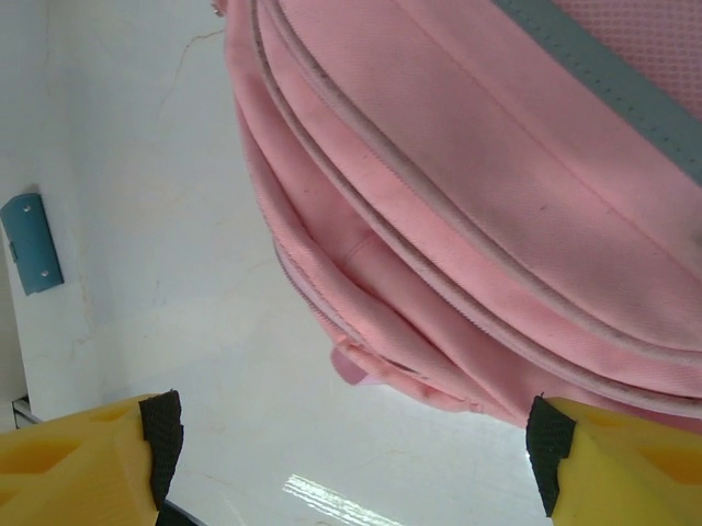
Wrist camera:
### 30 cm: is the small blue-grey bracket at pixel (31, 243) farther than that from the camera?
Yes.

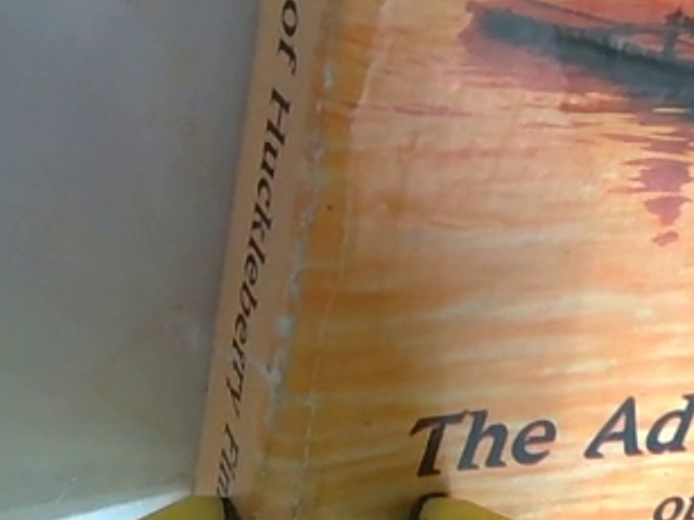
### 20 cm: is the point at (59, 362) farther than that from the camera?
No.

